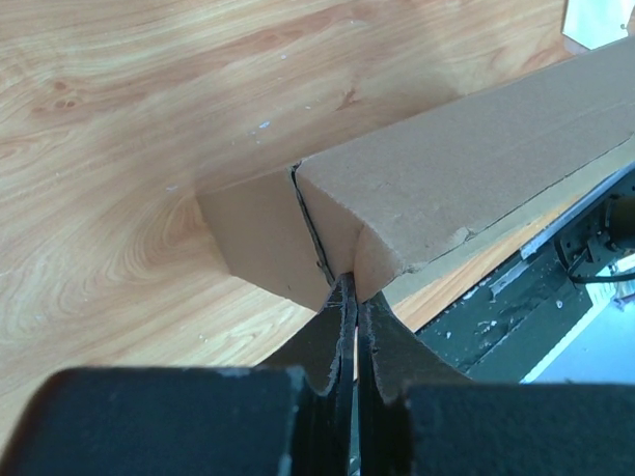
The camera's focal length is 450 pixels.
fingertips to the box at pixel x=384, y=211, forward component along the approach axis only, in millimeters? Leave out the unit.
9
